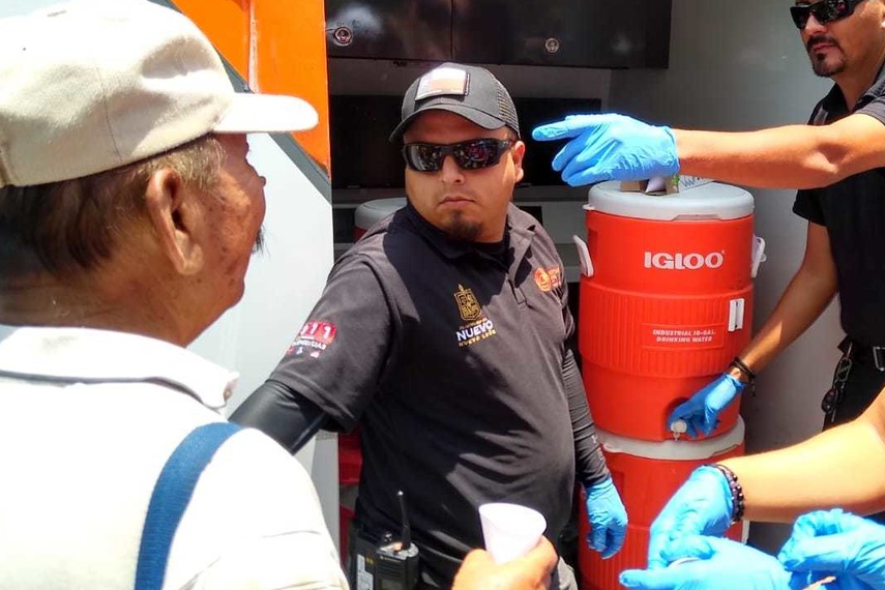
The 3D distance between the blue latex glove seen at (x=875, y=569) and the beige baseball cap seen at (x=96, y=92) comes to 34.0 inches.
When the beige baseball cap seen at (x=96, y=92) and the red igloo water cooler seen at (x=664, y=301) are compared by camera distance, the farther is the red igloo water cooler.
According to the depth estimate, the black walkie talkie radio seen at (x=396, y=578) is 70.5 inches from the camera.
